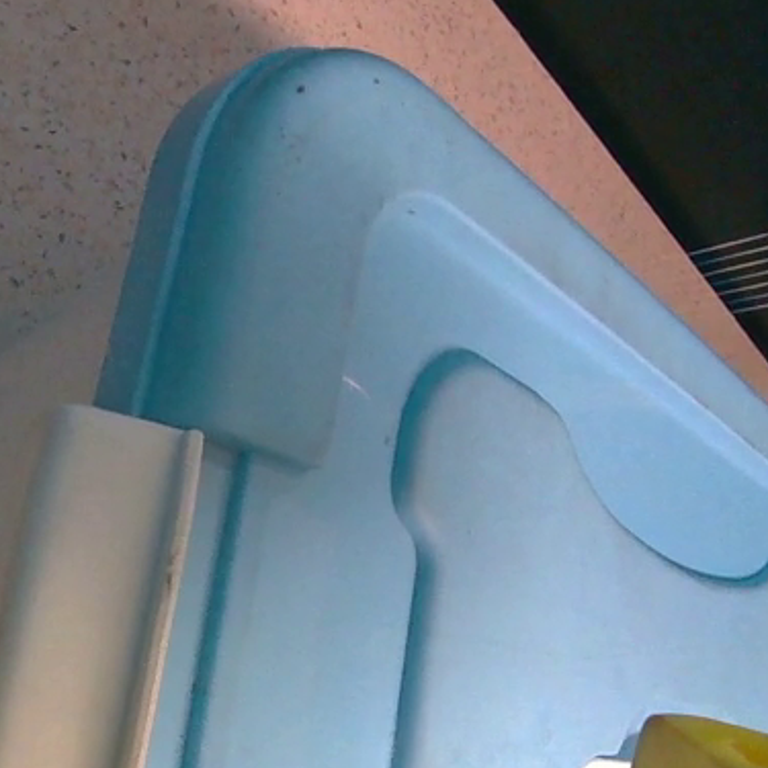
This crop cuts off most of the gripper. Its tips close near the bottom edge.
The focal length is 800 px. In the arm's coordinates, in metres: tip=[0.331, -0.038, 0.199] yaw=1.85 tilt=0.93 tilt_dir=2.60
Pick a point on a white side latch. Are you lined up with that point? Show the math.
White side latch: pixel (60, 668)
Where the gripper would land, going straight down: (236, 741)
Offset right in the picture ≈ -0.026 m
Offset up in the picture ≈ 0.012 m
Picture right, in the arm's axes = (cos(yaw), sin(yaw)) = (cos(1.85), sin(1.85)) = (-0.276, 0.961)
Picture up, in the arm's axes = (-sin(yaw), cos(yaw)) = (-0.961, -0.276)
Move = offset right × picture right + offset up × picture up = -0.026 × (-0.276, 0.961) + 0.012 × (-0.961, -0.276) = (-0.004, -0.028) m
Target = tip + move = (0.331, -0.038) + (-0.004, -0.028) = (0.327, -0.066) m
Distance to move = √((-0.004)² + (-0.028)²) = 0.028 m
Lined up (within 0.02 m)? 0.028 ≥ 0.02, so no
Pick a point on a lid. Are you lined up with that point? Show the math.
Lid: pixel (439, 586)
Where the gripper would land, going straight down: (236, 741)
Offset right in the picture ≈ 0.041 m
Offset up in the picture ≈ 0.019 m
Picture right, in the arm's axes = (cos(yaw), sin(yaw)) = (cos(1.85), sin(1.85)) = (-0.276, 0.961)
Picture up, in the arm's axes = (-sin(yaw), cos(yaw)) = (-0.961, -0.276)
Move = offset right × picture right + offset up × picture up = 0.041 × (-0.276, 0.961) + 0.019 × (-0.961, -0.276) = (-0.030, 0.034) m
Target = tip + move = (0.331, -0.038) + (-0.030, 0.034) = (0.301, -0.004) m
Distance to move = √((-0.030)² + 0.034²) = 0.045 m
Lined up (within 0.02 m)? 0.045 ≥ 0.02, so no
